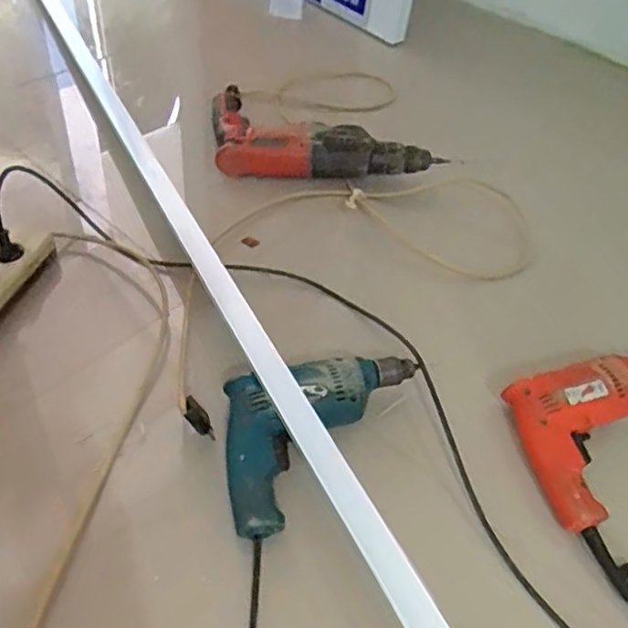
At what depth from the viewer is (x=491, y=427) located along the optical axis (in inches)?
27.64

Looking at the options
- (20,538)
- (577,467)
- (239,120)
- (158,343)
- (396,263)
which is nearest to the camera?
(20,538)

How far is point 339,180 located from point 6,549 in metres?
0.686

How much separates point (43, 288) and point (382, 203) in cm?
51.3

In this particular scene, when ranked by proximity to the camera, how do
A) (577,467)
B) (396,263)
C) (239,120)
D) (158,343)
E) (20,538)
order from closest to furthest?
1. (20,538)
2. (577,467)
3. (158,343)
4. (396,263)
5. (239,120)

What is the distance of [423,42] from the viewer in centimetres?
131.2

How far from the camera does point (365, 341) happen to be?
81.8 centimetres

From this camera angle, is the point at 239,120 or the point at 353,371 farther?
the point at 239,120

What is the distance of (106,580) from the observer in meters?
0.563

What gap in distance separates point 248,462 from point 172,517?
0.089 meters

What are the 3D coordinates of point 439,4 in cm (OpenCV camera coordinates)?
(26.1, -64.4, 130.1)

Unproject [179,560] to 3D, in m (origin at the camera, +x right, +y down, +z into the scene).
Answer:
(-0.125, 0.229, 0.580)

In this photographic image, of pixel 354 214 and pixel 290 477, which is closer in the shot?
pixel 290 477

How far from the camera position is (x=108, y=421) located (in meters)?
0.679

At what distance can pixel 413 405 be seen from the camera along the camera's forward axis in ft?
2.366

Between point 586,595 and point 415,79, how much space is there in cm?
105.1

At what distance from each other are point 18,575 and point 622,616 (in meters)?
0.555

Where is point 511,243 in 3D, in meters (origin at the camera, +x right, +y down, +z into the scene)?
(0.298, -0.107, 0.944)

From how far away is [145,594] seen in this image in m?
0.558

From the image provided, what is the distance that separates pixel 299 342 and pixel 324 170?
325mm

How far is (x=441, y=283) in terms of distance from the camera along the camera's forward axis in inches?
36.81

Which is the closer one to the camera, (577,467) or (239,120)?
(577,467)

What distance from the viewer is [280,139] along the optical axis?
3.208ft
